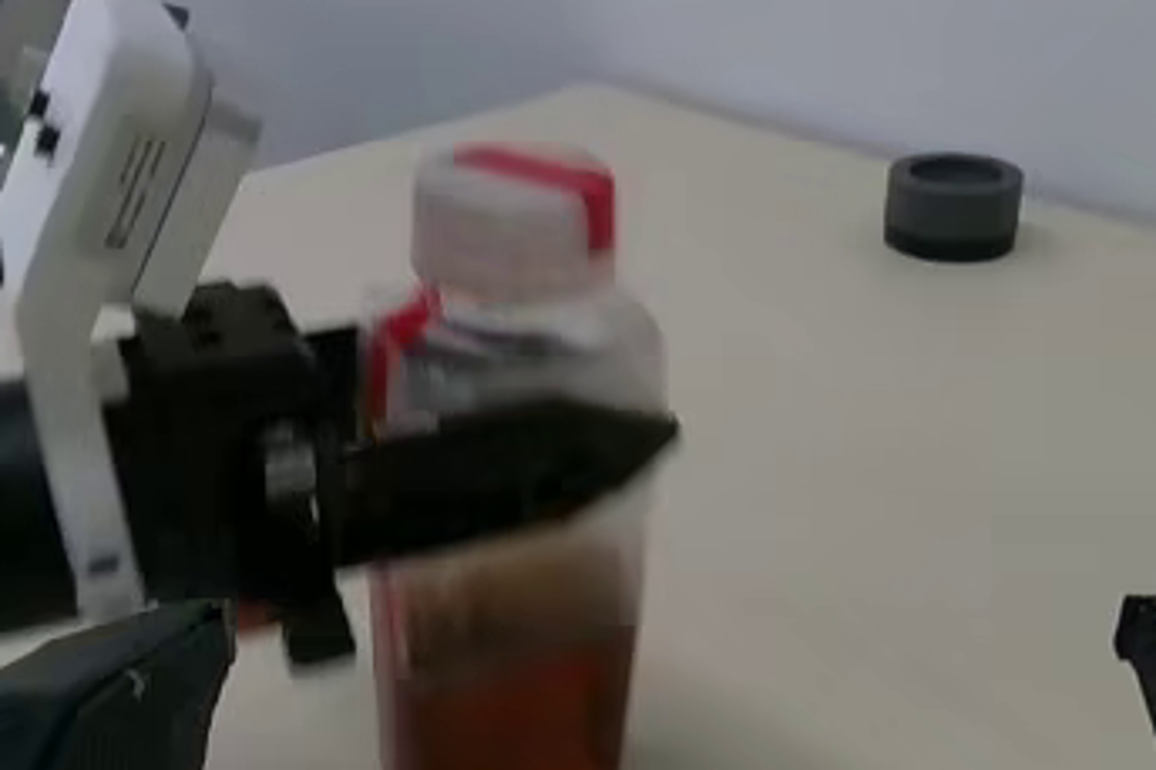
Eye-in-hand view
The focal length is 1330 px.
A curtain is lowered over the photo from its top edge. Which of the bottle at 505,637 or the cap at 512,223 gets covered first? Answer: the cap
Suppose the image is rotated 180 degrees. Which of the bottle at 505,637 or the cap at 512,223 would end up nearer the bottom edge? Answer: the cap
